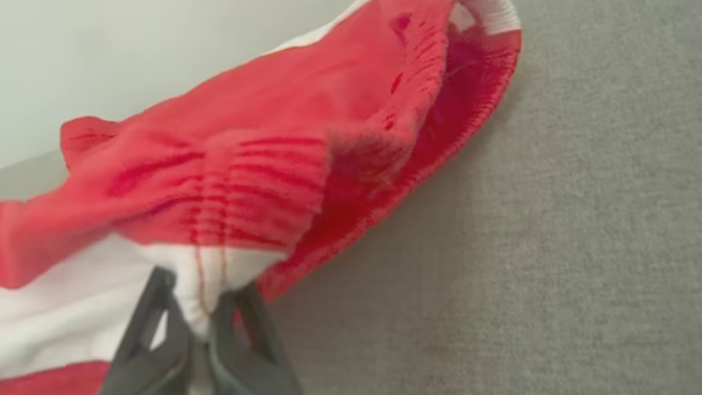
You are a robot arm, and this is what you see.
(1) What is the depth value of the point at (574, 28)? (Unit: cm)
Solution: ~19 cm
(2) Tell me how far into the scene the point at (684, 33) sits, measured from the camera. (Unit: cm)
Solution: ~18 cm
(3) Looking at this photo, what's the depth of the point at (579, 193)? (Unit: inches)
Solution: ~6 in
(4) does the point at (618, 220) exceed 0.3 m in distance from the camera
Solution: nope
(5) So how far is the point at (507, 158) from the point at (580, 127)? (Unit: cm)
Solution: ~2 cm
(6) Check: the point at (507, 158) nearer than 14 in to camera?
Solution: yep
